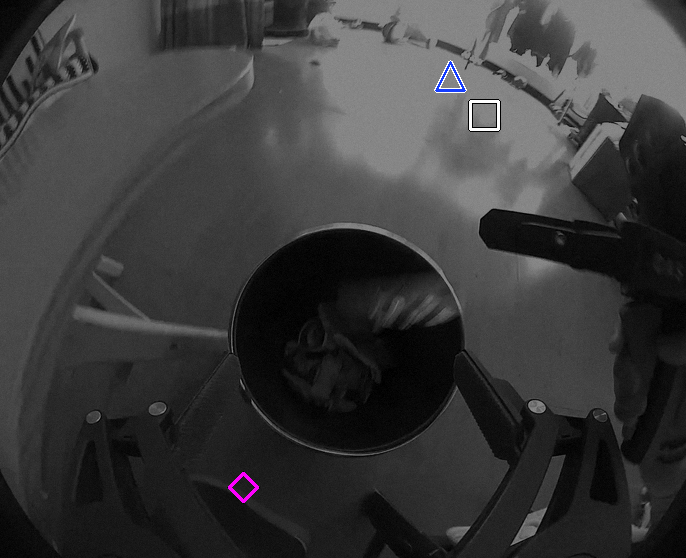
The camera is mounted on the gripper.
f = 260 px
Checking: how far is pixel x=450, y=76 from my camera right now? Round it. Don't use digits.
Fifty-three inches.
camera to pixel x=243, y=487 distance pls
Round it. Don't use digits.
Fourteen inches.
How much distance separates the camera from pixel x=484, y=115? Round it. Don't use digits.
Forty-three inches.
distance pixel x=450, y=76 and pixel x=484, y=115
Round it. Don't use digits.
Twenty-two inches.
